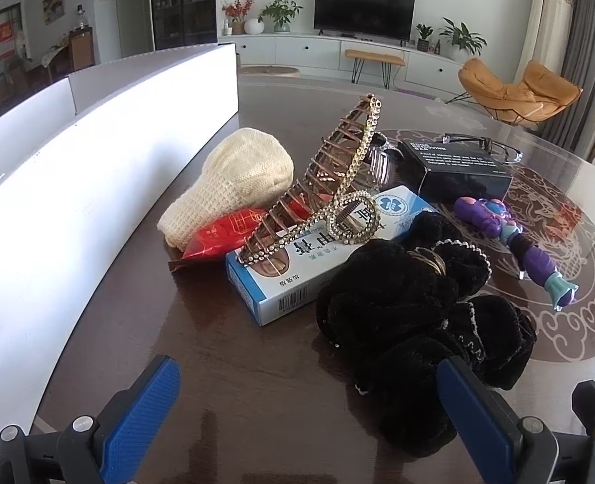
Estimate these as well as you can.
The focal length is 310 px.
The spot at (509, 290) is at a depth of 0.184 m.
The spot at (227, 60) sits 0.323 m from the camera.
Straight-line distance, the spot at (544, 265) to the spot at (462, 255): 0.078 m.
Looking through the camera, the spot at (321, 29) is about 2.369 m away.
